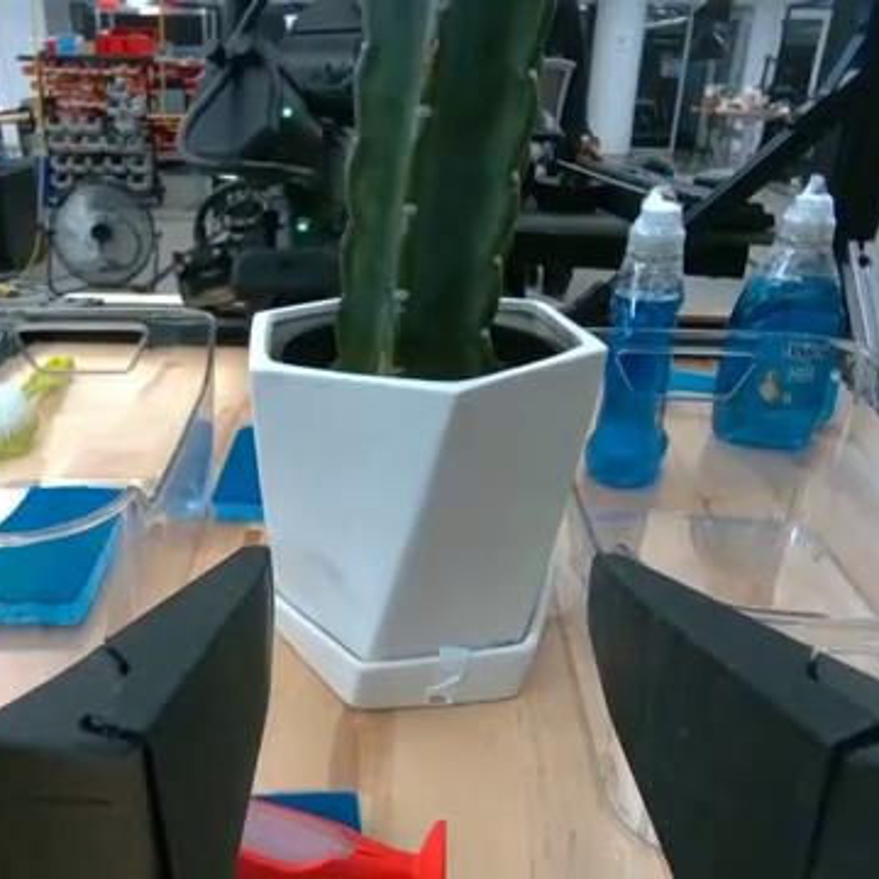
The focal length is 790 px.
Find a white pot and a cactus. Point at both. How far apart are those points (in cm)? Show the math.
White pot: at (413, 467), depth ≈ 27.3 cm
Cactus: at (450, 50), depth ≈ 24.1 cm
Offset in the image plane ≈ 12.9 cm
Depth offset = 27.3 - 24.1 = 3.2 cm
Distance = √(offset in the image plane² + depth offset²) = √(12.9² + 3.2²) = 13.3 cm
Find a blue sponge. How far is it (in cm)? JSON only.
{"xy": [32, 582], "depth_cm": 35.2}
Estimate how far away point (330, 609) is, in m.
0.32
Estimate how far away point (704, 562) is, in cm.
42.8
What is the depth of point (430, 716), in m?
0.32
